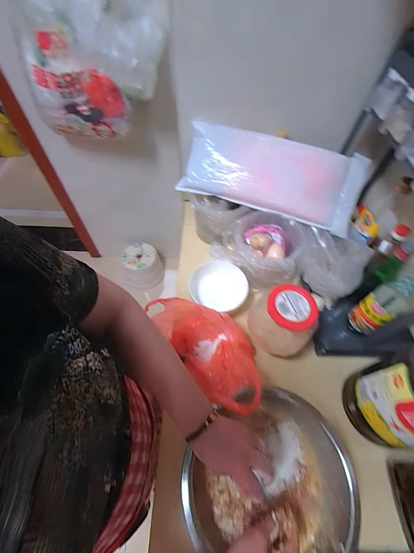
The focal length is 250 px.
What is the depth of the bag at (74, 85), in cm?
78.8
